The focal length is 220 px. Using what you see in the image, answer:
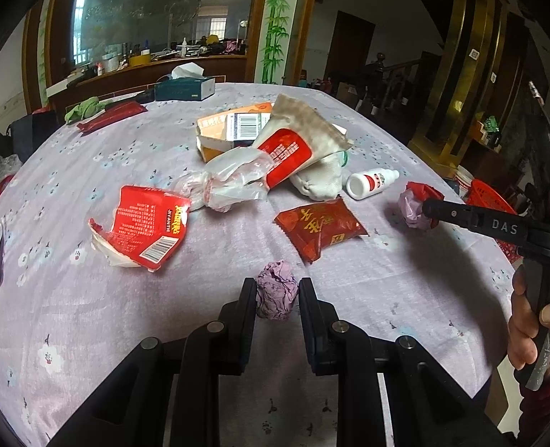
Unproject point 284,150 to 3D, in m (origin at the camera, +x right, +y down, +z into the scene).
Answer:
(0.008, -0.063, 0.183)

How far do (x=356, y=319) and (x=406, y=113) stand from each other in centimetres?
347.4

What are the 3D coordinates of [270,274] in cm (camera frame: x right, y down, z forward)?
(-0.3, 2.8, 11.9)

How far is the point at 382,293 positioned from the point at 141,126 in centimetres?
47.4

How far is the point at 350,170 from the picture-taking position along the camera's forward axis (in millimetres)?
302

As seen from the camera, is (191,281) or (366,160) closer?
(191,281)

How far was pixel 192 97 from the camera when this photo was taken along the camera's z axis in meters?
0.47

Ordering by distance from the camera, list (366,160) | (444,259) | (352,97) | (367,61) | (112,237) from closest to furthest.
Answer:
(112,237)
(444,259)
(366,160)
(352,97)
(367,61)

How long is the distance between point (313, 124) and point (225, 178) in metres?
0.08

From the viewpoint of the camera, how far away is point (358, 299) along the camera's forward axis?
0.522 feet

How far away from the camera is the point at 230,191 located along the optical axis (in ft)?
0.54

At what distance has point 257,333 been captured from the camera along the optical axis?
12.9 cm

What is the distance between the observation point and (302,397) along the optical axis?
0.10 meters

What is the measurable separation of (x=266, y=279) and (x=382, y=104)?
11.688 ft

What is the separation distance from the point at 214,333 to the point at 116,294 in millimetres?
121

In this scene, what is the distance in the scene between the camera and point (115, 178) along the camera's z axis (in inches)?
9.14

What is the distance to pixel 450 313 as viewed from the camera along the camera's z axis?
0.482 ft

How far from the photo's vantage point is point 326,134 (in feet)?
0.54

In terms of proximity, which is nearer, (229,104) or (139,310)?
(139,310)

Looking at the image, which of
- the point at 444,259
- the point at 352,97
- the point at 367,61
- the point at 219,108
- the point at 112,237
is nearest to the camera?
the point at 112,237

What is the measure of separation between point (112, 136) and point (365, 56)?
5.37 metres

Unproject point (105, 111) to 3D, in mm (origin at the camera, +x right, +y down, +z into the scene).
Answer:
(-483, -320, 425)

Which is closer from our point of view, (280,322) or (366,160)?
(280,322)
